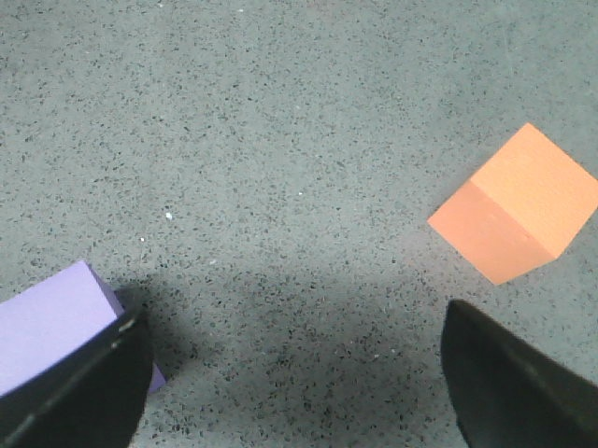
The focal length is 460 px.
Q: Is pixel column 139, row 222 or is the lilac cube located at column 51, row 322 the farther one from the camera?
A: Probably pixel column 139, row 222.
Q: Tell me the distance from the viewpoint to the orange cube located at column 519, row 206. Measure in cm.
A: Somewhere near 24.8cm.
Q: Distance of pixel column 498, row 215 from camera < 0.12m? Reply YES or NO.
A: NO.
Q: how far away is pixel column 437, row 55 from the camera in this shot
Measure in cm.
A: Estimated at 36.5cm.
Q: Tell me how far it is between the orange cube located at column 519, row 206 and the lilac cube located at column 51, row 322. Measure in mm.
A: About 233mm, straight-line.
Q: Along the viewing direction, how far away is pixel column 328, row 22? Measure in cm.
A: 36.1cm, roughly.
